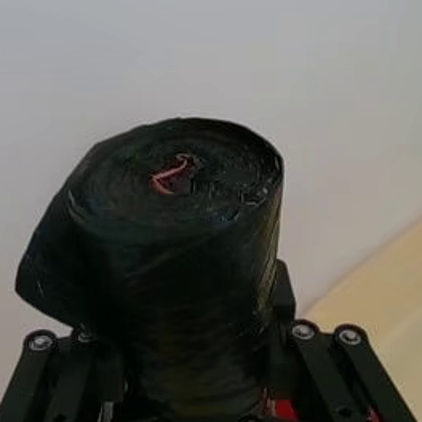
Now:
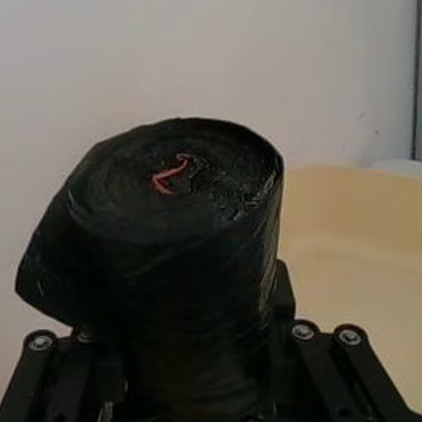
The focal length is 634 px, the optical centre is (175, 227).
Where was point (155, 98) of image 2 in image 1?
[404, 85]
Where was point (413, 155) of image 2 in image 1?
out of view
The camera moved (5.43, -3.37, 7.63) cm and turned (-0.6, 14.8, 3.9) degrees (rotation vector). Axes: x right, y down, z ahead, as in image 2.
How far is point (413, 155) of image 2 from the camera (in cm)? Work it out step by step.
Match in image 1: out of view, so can't triangulate
Depth ≈ 109.9 cm
